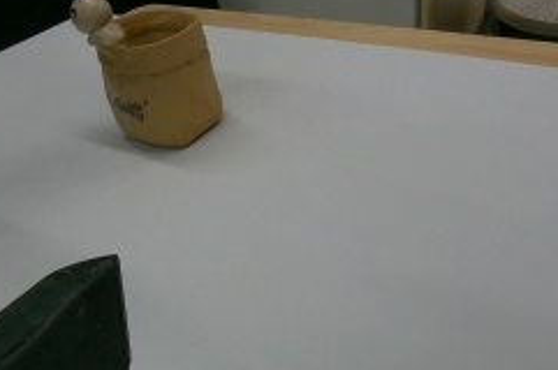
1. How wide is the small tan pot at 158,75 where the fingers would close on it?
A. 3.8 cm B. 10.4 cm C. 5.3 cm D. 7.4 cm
D
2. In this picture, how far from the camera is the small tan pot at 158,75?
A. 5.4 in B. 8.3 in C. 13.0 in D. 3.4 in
C
